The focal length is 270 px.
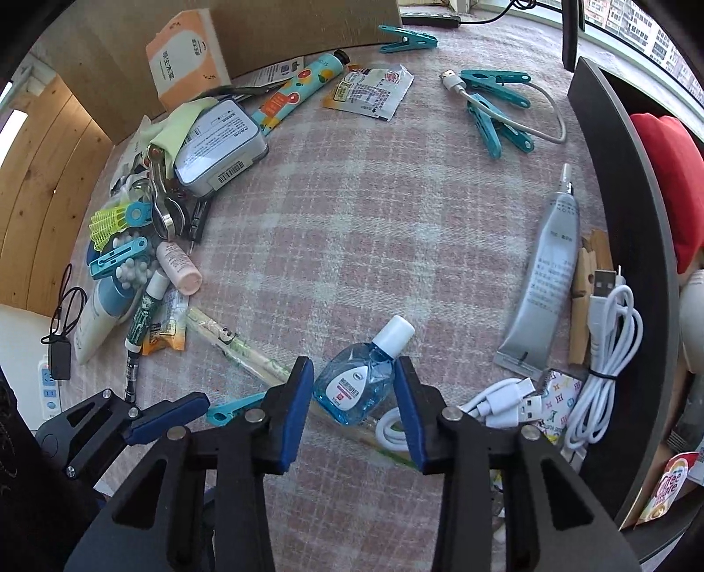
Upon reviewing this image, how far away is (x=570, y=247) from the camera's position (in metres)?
0.10

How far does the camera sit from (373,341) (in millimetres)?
124

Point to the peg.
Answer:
(233, 409)

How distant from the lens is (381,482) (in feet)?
0.39

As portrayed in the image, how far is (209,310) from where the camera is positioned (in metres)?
0.17

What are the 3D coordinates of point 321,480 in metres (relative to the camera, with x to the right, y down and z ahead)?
(-0.017, 0.104, 0.126)

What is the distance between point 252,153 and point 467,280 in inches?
6.42

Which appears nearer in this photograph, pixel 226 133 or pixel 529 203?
pixel 529 203

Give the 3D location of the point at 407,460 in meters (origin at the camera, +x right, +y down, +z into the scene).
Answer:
(0.028, 0.083, 0.116)

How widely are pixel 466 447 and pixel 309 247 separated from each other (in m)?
0.13

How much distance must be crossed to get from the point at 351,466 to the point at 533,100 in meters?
0.27

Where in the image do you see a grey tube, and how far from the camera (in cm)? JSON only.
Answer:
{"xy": [546, 286], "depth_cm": 10.7}

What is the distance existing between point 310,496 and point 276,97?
0.952 ft

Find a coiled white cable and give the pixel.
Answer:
[612, 335]

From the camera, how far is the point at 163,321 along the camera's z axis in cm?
17.4

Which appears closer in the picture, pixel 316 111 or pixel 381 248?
pixel 381 248

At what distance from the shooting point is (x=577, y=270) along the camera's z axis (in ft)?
0.34

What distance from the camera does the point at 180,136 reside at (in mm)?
150

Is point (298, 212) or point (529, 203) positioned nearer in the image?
point (529, 203)

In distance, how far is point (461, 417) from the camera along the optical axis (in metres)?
0.07

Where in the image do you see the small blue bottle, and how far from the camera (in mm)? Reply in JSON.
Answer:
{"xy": [359, 383], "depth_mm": 112}
